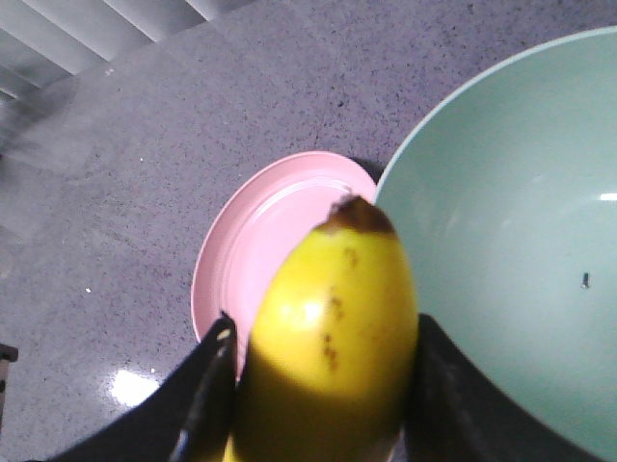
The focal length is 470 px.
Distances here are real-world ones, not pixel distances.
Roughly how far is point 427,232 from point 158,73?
0.612m

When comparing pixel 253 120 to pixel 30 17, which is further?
pixel 30 17

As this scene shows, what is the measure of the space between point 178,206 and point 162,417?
1.618 ft

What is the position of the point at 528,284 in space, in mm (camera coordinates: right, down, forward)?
(126, 37, 276)

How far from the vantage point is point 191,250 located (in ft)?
1.626

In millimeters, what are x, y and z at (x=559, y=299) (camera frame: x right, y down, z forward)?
(138, 44, 265)

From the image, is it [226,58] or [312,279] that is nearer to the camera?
[312,279]

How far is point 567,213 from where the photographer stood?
0.276 meters

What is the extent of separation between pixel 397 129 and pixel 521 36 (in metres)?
0.113

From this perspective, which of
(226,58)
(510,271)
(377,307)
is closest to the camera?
(377,307)

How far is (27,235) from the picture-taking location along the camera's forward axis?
2.569 feet

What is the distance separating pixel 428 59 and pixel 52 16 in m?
0.725

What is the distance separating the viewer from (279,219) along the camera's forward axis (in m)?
0.429

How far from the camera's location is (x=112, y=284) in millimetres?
559

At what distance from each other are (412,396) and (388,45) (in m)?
0.415

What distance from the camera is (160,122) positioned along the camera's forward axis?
0.668 meters

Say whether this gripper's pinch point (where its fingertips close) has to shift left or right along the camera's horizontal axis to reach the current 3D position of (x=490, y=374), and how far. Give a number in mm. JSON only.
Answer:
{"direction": "right", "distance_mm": 92}

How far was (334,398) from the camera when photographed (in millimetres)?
88

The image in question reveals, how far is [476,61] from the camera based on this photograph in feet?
1.234

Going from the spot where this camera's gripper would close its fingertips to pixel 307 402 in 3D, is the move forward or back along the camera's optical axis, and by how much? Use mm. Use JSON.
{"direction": "back", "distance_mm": 29}

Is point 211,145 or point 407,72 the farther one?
point 211,145

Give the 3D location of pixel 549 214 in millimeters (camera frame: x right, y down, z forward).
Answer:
(140, -4, 280)

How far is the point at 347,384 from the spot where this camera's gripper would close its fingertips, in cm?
3.0

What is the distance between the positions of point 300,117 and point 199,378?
1.373 feet

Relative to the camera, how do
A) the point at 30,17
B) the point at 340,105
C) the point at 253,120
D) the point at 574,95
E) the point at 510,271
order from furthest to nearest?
the point at 30,17, the point at 253,120, the point at 340,105, the point at 510,271, the point at 574,95

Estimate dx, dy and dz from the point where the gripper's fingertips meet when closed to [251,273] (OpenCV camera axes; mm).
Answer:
(-55, 16, 305)

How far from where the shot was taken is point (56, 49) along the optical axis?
3.028 feet
